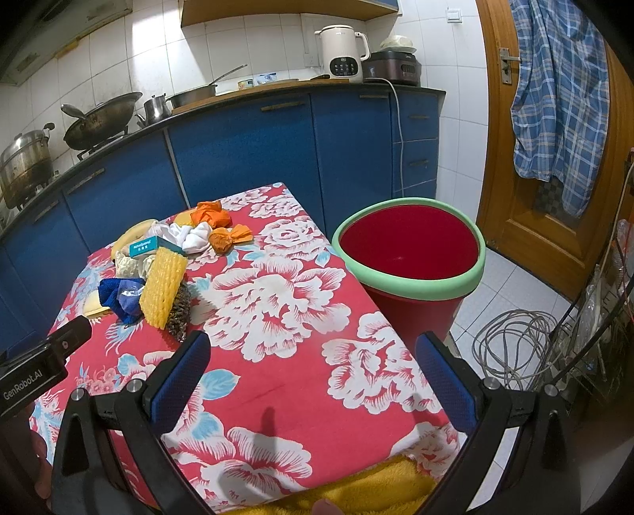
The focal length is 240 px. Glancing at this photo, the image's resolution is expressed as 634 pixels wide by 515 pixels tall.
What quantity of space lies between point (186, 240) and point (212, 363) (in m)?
0.22

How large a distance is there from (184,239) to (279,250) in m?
0.16

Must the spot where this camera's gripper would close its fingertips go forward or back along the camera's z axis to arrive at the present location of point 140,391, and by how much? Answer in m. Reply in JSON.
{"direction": "back", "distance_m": 0.070}

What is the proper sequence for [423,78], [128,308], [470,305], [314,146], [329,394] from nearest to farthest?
[329,394] → [128,308] → [314,146] → [470,305] → [423,78]

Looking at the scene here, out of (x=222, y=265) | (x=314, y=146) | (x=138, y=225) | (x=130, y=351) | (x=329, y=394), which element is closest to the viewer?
(x=329, y=394)

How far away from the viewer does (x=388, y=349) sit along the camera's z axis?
191 millimetres

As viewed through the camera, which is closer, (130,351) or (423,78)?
(130,351)

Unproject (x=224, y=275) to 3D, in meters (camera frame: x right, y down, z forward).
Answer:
(-0.118, 0.016, 0.303)

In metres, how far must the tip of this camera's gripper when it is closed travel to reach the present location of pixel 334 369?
0.08

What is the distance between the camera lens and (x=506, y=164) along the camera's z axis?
79.0cm

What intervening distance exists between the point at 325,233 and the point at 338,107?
50.3 centimetres

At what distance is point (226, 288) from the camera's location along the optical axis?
0.28 metres

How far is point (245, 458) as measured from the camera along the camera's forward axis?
0.420ft

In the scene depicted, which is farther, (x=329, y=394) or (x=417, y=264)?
(x=417, y=264)

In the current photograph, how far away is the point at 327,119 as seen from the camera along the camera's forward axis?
74.1cm

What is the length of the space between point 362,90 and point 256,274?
2.741 feet

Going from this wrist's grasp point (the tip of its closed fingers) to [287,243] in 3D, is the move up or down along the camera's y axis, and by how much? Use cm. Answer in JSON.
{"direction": "up", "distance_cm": 6.4}

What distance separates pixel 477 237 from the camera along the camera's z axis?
319 millimetres

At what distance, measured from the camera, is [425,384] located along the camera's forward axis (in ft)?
0.52

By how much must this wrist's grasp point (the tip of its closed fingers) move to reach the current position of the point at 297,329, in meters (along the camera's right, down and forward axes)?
(-0.018, 0.026, 0.093)

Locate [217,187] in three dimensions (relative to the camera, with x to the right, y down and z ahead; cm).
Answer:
(-30.0, -23.0, 68.2)

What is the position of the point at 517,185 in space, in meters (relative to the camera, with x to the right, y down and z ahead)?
(0.927, -0.353, 0.784)

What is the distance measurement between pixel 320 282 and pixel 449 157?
1236 millimetres

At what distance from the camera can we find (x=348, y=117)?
0.78 meters

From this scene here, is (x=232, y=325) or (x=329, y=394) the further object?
(x=232, y=325)

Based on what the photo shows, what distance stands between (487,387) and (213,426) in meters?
0.19

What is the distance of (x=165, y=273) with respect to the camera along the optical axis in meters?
0.21
